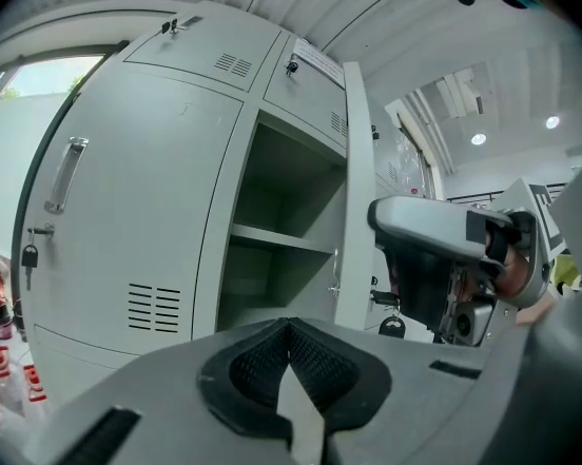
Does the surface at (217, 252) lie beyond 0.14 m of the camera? Yes.
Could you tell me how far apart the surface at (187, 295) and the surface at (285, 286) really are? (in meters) 0.400 m.
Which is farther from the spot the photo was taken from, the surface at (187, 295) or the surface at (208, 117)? The surface at (208, 117).
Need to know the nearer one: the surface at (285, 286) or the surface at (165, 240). The surface at (165, 240).
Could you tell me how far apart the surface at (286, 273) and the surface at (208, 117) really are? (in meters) 0.488 m.
